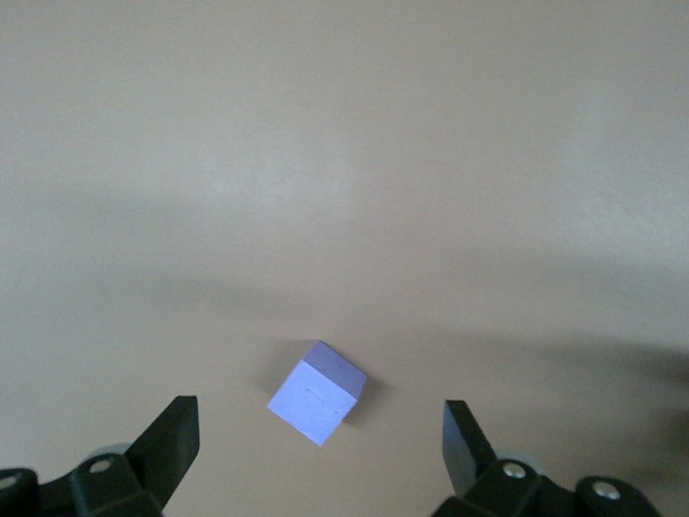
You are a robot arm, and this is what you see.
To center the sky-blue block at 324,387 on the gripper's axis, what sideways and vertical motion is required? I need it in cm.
1.1 to the left and 6.6 down
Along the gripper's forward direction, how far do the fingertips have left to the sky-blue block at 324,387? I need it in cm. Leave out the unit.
20.1
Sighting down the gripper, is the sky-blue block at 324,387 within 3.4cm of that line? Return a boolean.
false
